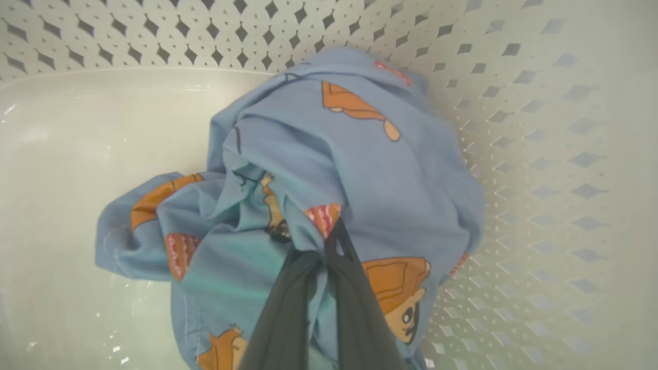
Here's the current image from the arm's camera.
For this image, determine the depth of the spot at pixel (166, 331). ~136 millimetres.
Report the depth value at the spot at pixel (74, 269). ~123 millimetres.
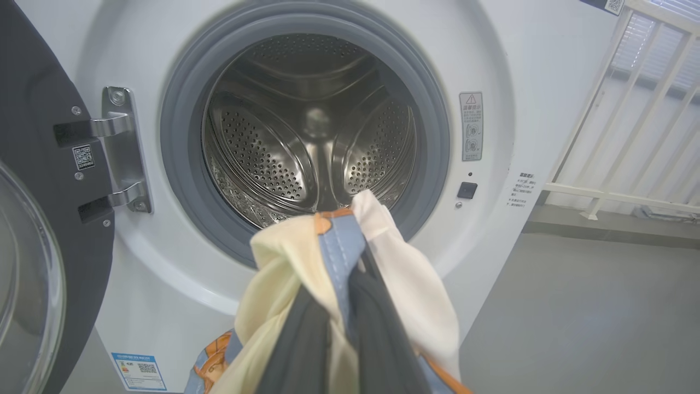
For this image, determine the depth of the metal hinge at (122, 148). ~271 millimetres.
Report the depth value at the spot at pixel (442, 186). ~339 millimetres.
